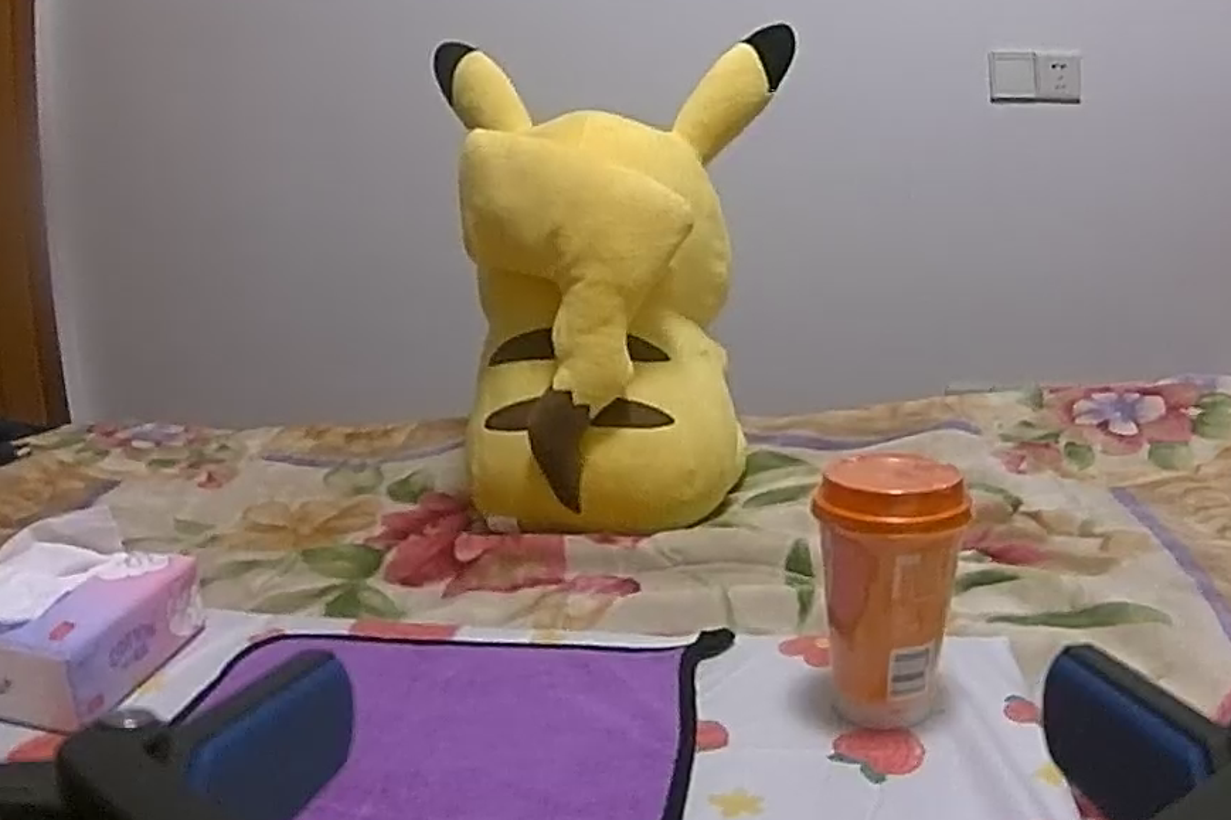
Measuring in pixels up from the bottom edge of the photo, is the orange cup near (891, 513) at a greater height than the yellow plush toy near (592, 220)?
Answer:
no
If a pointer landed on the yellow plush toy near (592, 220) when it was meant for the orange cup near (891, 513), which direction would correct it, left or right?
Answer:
right
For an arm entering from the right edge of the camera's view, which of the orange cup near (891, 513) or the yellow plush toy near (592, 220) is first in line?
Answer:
the orange cup
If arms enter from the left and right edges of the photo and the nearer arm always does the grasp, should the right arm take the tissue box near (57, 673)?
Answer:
no
